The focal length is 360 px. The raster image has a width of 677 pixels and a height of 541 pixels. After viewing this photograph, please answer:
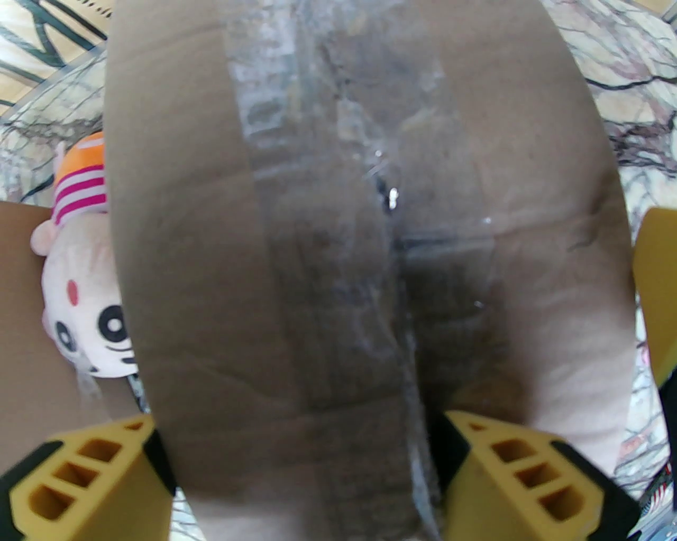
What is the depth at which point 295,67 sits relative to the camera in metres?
0.068

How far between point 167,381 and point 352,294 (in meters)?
0.043

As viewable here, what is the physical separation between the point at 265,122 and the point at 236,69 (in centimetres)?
1.6

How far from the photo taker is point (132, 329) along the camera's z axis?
0.225 ft

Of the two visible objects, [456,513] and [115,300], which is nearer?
[456,513]

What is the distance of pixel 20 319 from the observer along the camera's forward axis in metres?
0.154

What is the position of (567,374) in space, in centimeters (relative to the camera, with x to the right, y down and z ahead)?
(6.6, 2.9, 6.7)

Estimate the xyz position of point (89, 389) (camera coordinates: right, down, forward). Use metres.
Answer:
(-0.146, 0.087, 0.190)

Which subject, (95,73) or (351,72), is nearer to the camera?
(351,72)

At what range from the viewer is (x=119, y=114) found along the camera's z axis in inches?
2.77

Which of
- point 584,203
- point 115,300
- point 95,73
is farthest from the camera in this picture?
point 95,73

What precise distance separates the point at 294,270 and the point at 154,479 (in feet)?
0.218

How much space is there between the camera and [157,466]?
7.4 cm

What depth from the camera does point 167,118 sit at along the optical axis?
0.070 m

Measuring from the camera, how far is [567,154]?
2.58 inches

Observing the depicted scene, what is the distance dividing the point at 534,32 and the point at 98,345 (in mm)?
234

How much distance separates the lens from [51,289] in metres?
0.170

